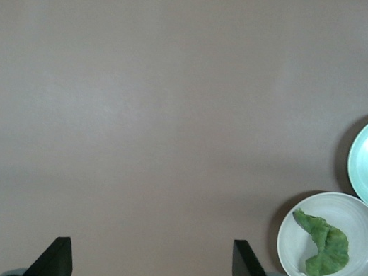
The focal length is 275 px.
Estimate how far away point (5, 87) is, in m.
0.566
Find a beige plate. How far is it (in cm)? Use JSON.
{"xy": [359, 213], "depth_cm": 51.9}
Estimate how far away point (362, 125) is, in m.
0.525
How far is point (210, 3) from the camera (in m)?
0.530
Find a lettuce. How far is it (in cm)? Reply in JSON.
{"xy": [327, 245], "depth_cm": 52.7}
